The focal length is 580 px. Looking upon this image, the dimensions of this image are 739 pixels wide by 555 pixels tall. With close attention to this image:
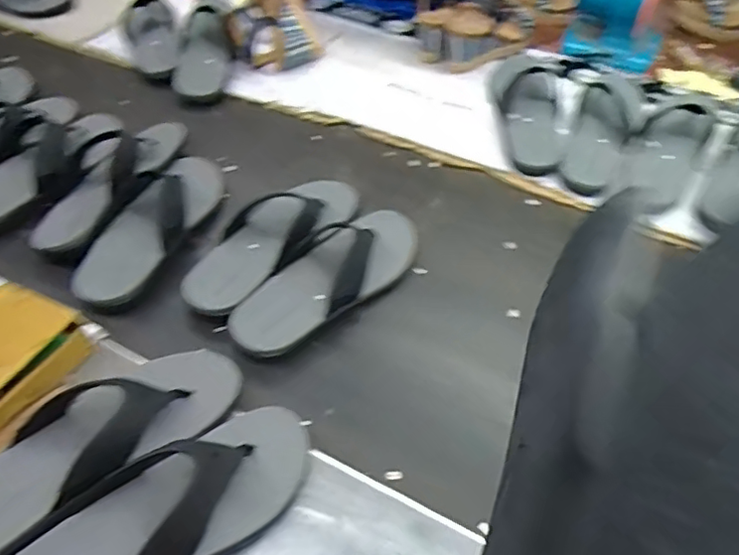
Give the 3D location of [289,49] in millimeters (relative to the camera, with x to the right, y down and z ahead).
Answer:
(-149, -425, 1080)

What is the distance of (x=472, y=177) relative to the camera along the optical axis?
906 millimetres

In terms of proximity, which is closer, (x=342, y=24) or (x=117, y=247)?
(x=117, y=247)

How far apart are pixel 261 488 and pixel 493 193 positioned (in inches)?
22.07

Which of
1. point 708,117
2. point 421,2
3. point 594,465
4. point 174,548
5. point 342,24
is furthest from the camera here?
point 342,24

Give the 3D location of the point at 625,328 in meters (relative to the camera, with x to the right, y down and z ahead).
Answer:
(0.119, 0.024, 0.271)

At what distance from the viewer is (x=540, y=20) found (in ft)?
4.130

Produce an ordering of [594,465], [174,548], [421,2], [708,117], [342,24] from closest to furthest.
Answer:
[594,465] < [174,548] < [708,117] < [421,2] < [342,24]

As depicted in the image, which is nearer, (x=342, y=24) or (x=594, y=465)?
(x=594, y=465)

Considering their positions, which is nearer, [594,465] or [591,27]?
[594,465]

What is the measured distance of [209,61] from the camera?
41.55 inches

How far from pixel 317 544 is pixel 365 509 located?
5.3 centimetres

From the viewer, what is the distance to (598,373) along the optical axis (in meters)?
0.277

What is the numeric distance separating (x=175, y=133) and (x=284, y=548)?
24.63 inches

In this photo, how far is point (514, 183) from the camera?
0.900 metres

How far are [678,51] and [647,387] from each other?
1.286 metres

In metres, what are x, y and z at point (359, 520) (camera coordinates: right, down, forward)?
(-0.010, 0.221, 0.527)

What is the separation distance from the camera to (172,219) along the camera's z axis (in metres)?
0.776

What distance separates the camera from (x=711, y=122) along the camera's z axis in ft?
3.137

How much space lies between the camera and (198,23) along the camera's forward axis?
1078 millimetres

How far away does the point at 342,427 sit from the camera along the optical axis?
0.621 meters

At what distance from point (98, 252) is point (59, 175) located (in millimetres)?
185

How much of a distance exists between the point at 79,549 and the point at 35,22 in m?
1.173
